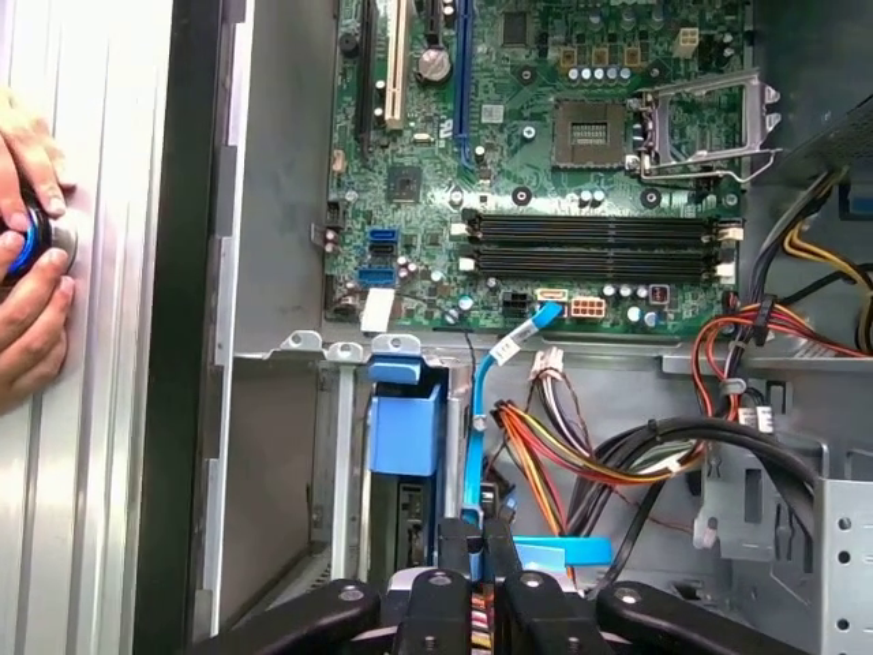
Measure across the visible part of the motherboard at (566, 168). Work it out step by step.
Real span ≈ 24.3 cm
Endpoints: (330, 168), (742, 168)
Span in the image = 742 - 330 = 412 px
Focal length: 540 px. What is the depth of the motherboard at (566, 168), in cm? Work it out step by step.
Distance = focal length × real span / span in the image = 540 × 24.3 / 412 = 31.8 cm
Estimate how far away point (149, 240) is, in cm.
38.4
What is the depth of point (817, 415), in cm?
22.8
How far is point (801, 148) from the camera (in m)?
0.267
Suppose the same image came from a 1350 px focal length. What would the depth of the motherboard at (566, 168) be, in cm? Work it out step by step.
Distance = focal length × real span / span in the image = 1350 × 24.3 / 412 = 79.6 cm
